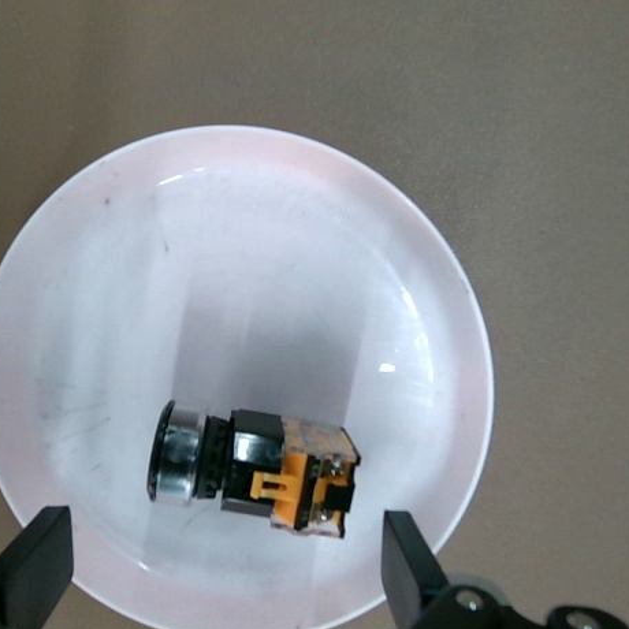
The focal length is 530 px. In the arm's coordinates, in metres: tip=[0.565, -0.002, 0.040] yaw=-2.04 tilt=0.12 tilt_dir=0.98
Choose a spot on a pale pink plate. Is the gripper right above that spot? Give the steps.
Pale pink plate: pixel (237, 274)
Spot straight below the gripper: (237, 510)
Gap right in the image: about -0.004 m
Gap up in the image: about 0.078 m
Image right, in the arm's axes = (cos(yaw), sin(yaw)) = (cos(-2.04), sin(-2.04)) = (-0.452, -0.892)
Image up, in the arm's axes = (-sin(yaw), cos(yaw)) = (0.892, -0.452)
Move = gap right * image right + gap up * image up = -0.004 * (-0.452, -0.892) + 0.078 * (0.892, -0.452) = (0.071, -0.032) m
New position = tip + move = (0.565, -0.002) + (0.071, -0.032) = (0.636, -0.034) m
Distance to move = sqrt(0.071^2 + (-0.032)^2) = 0.078 m
Lined up (within 0.02 m)? 0.078 >= 0.02, so no
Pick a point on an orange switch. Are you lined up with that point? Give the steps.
Orange switch: pixel (257, 472)
Spot straight below the gripper: (237, 510)
Gap right in the image: about 0.008 m
Gap up in the image: about 0.014 m
Image right, in the arm's axes = (cos(yaw), sin(yaw)) = (cos(-2.04), sin(-2.04)) = (-0.452, -0.892)
Image up, in the arm's axes = (-sin(yaw), cos(yaw)) = (0.892, -0.452)
Move = gap right * image right + gap up * image up = 0.008 * (-0.452, -0.892) + 0.014 * (0.892, -0.452) = (0.009, -0.013) m
New position = tip + move = (0.565, -0.002) + (0.009, -0.013) = (0.574, -0.015) m
Distance to move = sqrt(0.009^2 + (-0.013)^2) = 0.016 m
Lined up (within 0.02 m)? 0.016 < 0.02, so yes
